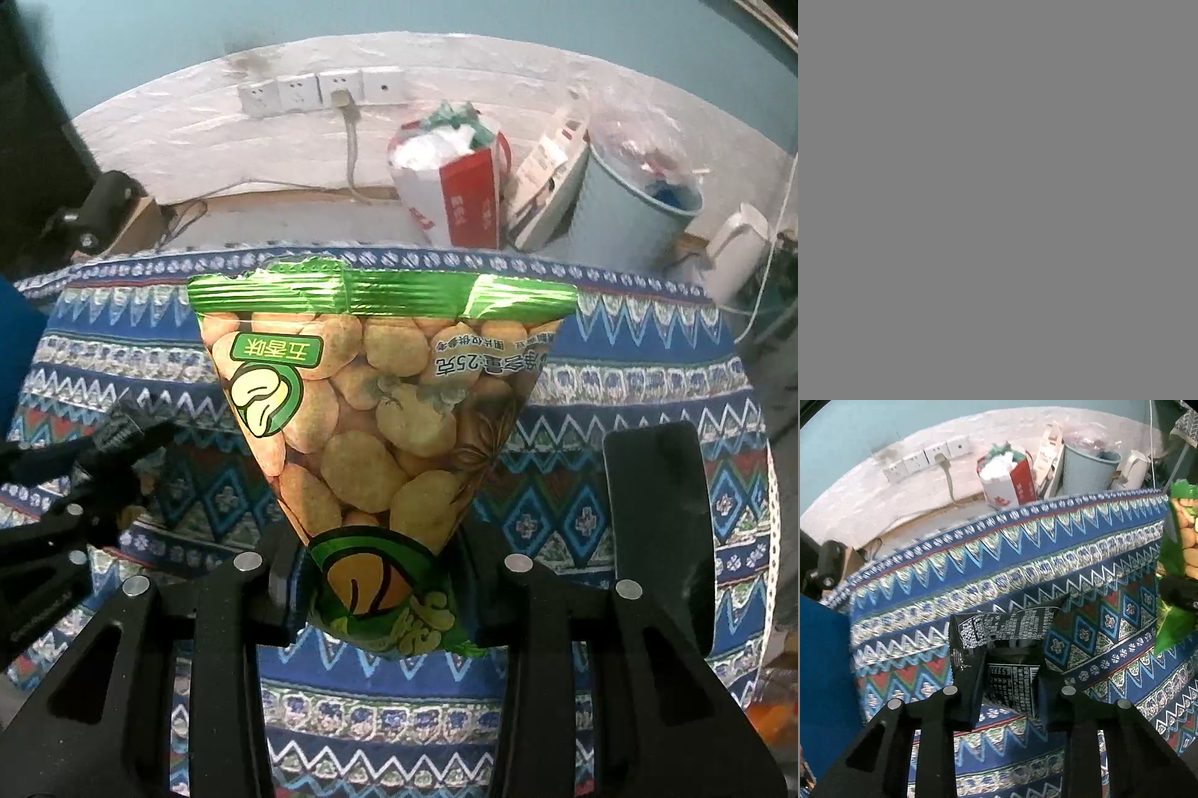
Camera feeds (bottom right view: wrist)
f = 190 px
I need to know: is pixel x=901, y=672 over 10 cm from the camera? Yes.
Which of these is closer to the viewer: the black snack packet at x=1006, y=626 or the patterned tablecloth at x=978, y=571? The black snack packet.
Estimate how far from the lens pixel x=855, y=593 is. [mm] Around 199 mm.
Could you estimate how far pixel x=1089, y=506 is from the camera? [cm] Around 21.1 cm.
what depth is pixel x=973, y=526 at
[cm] Around 21.6 cm.
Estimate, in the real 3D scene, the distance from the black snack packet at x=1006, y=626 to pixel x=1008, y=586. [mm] Around 92 mm.
